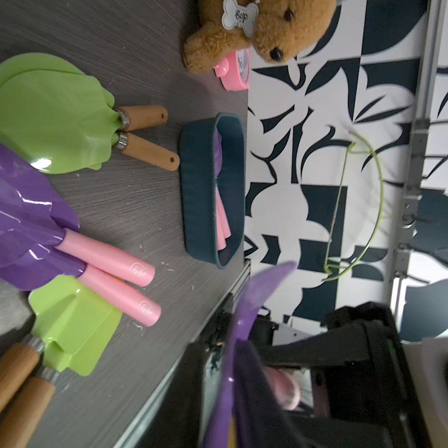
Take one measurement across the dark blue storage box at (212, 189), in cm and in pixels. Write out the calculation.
Physical span: about 20.7 cm
Endpoints: (211, 118), (214, 263)
Span in the image = sqrt((214 - 211)^2 + (263 - 118)^2) = 145 px
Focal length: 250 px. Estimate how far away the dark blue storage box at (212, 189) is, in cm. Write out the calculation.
Depth = focal length * physical span / span in the image = 250 * 20.7 / 145 = 35.7 cm
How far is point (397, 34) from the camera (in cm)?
63.4
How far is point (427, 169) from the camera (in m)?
0.647
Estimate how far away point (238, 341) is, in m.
0.100
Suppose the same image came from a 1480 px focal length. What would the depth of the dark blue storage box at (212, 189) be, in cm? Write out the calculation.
Depth = focal length * physical span / span in the image = 1480 * 20.7 / 145 = 211.3 cm
